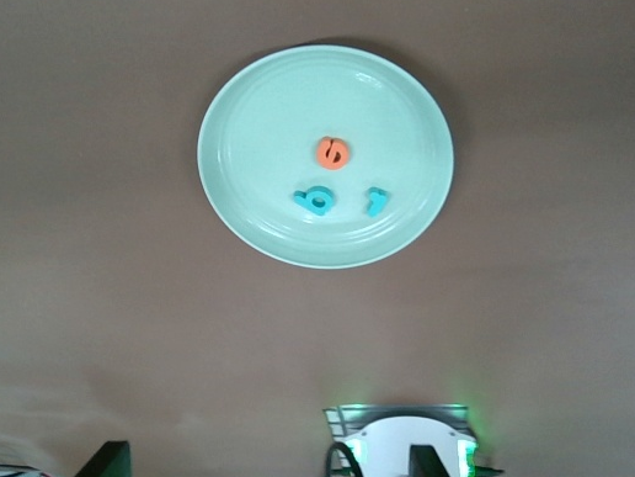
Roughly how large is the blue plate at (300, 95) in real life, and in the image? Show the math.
Actual size ≈ 19.4 cm
Edge pixels: (198, 157), (452, 157)
Size in the image = 452 − 198 = 254 px
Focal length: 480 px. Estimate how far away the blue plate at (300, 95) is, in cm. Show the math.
Distance from the camera = focal length × actual size / size in the image = 480 × 19.4 / 254 = 36.7 cm
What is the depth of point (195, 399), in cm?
69.7
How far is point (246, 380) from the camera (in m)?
0.64
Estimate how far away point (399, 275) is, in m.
0.48
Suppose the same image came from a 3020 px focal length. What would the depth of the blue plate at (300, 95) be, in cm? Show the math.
Distance from the camera = focal length × actual size / size in the image = 3020 × 19.4 / 254 = 230.7 cm
